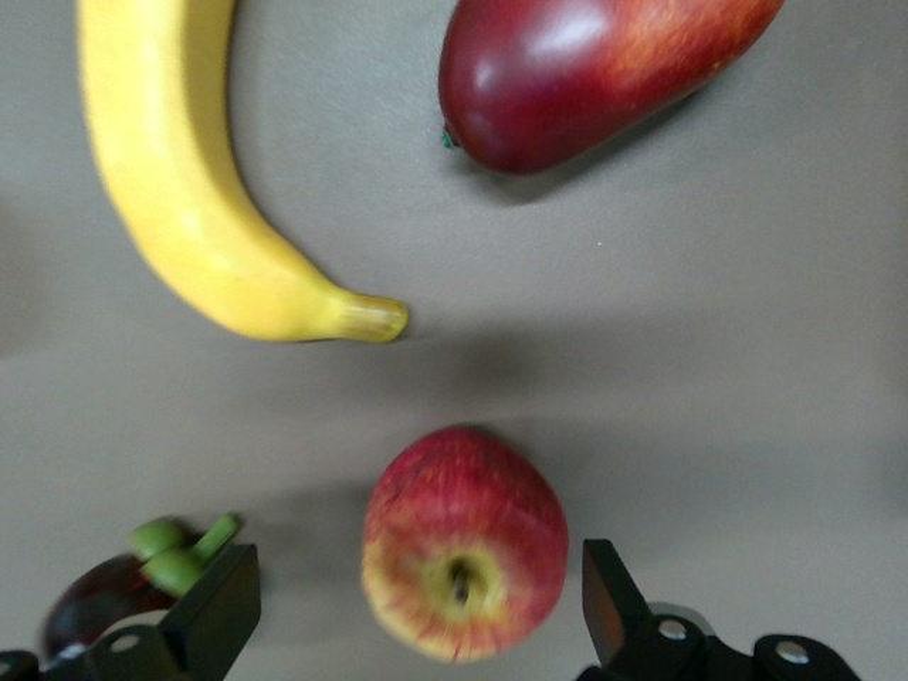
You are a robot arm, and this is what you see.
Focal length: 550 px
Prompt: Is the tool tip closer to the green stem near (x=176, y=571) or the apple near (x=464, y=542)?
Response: The apple

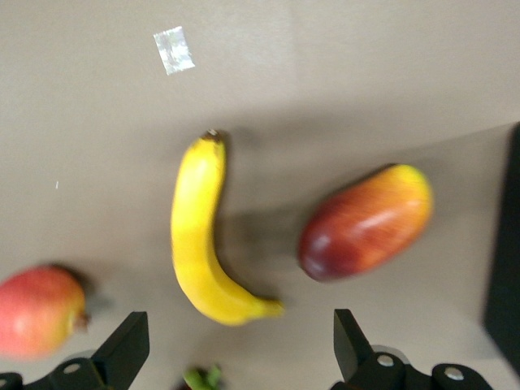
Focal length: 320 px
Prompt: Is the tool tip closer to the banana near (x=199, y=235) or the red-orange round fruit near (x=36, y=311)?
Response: The banana

